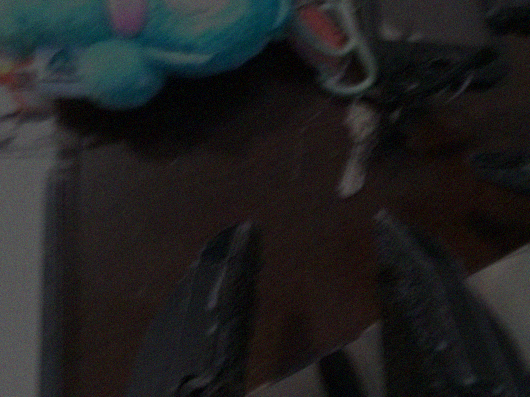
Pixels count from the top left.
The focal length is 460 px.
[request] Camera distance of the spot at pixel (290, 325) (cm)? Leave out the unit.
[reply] 15.6
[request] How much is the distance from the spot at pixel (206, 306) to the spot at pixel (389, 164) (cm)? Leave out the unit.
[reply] 12.0
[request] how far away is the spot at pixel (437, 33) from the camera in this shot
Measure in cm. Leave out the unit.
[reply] 18.9
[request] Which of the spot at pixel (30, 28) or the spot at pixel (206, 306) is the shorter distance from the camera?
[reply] spot at pixel (206, 306)
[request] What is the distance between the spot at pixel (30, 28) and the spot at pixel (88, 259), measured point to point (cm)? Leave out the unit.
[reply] 7.3
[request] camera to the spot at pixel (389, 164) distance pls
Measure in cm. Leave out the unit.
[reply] 17.7
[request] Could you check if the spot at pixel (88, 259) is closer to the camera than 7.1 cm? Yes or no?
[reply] No.
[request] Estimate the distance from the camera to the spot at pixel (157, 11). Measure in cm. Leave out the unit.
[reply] 13.1
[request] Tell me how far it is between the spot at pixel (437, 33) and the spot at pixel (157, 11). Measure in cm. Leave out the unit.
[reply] 12.1
